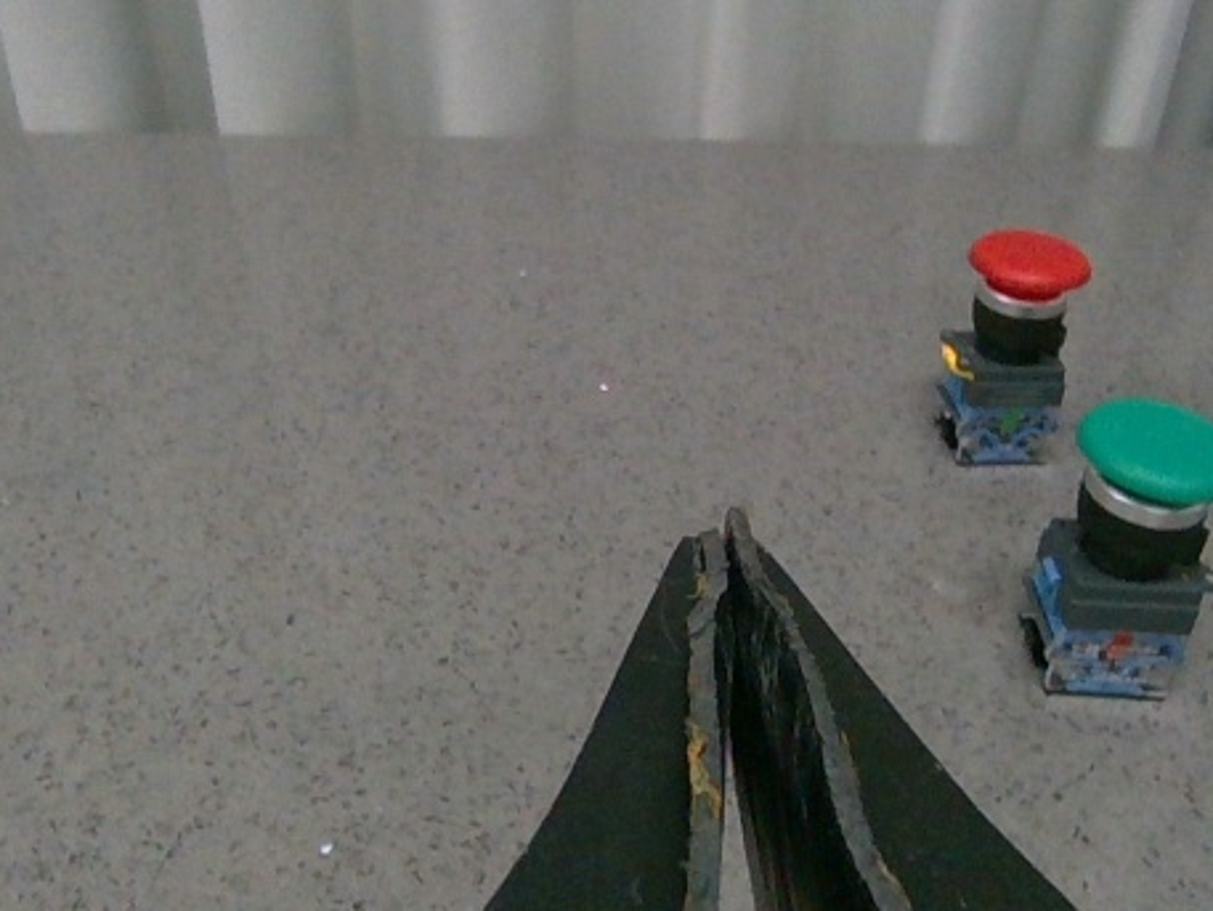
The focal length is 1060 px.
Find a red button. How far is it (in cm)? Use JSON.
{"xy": [1020, 264], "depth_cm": 33.8}
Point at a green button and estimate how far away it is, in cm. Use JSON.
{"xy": [1163, 452], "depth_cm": 24.9}
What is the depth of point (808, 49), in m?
0.645
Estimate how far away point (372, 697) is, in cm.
27.9
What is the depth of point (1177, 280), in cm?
49.5
